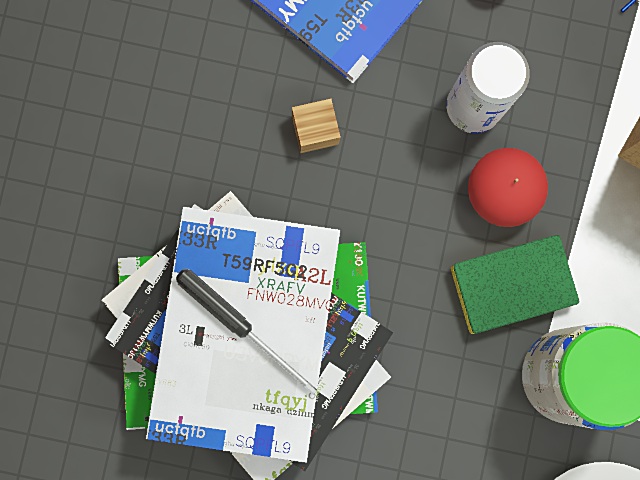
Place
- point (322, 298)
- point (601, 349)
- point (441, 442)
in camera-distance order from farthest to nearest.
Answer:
point (441, 442)
point (322, 298)
point (601, 349)

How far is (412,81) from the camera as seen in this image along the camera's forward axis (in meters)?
1.155

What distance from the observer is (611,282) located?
3.741ft

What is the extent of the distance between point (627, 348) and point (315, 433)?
0.276m

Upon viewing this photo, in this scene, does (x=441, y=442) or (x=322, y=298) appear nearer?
(x=322, y=298)

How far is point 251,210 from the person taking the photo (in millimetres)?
1138

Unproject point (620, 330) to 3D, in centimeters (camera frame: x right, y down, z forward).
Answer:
(24.0, 7.2, 98.2)

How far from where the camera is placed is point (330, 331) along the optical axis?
1079 millimetres

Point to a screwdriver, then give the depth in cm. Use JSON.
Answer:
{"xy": [231, 318], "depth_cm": 103.0}

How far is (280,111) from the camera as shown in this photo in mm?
1148

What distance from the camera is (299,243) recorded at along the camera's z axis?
3.457ft

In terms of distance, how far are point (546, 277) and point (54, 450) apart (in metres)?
0.470

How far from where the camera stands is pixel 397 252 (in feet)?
3.732

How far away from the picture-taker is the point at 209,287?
3.406 feet

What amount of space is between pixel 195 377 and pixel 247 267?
0.337 feet

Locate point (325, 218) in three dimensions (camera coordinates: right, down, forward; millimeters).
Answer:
(5, -20, 1139)

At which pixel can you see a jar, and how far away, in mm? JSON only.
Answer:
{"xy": [585, 376], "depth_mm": 978}

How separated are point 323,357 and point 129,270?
0.636ft

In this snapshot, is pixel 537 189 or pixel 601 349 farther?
pixel 537 189
